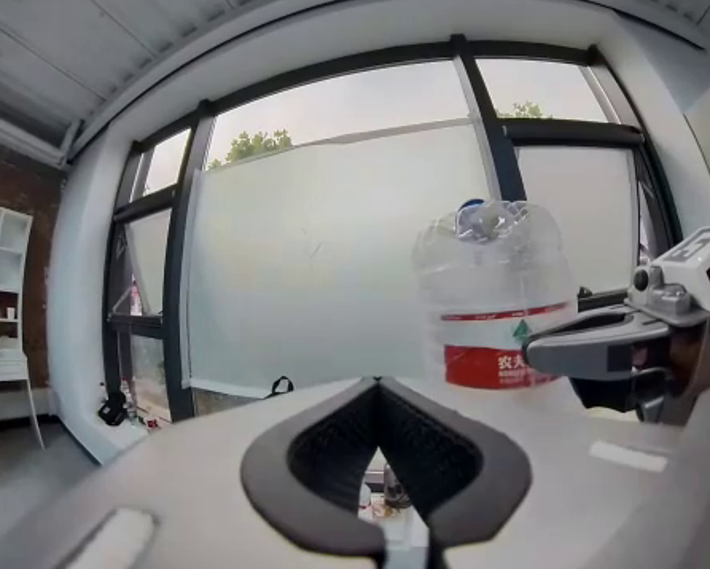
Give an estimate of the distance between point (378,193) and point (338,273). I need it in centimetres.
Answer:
Somewhere around 39.5 cm.
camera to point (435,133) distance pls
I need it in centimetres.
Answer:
Its depth is about 95.3 cm.
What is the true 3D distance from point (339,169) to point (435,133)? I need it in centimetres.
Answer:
Somewhere around 48.9 cm.
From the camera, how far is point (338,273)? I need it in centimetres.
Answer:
Somewhere near 103.7 cm.
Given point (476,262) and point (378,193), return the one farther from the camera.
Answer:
Point (378,193) is deeper.
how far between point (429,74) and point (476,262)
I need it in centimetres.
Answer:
It comes to 135.3 cm.
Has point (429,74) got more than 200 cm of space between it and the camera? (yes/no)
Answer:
No
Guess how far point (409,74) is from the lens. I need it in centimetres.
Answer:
Maybe 102.5 cm.
